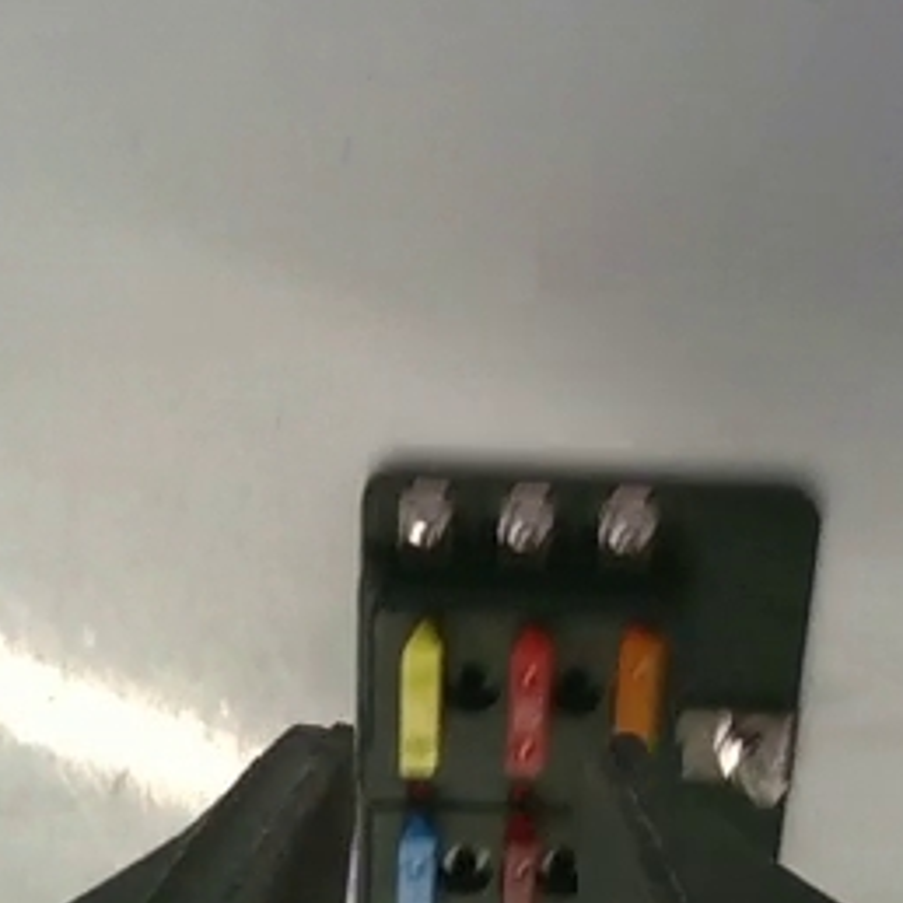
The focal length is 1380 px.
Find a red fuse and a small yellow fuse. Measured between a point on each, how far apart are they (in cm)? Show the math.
Red fuse: at (530, 656), depth: about 20.9 cm
Small yellow fuse: at (421, 656), depth: about 20.4 cm
Gap in the image plane: about 1.6 cm
Depth gap = 20.9 - 20.4 = 0.5 cm
Total distance = sqrt(gap in the image plane^2 + depth gap^2) = sqrt(1.6^2 + 0.5^2) = 1.7 cm
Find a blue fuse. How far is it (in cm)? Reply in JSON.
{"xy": [421, 845], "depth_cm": 21.3}
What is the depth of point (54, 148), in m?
0.194
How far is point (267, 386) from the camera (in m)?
0.206
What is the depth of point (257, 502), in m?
0.212
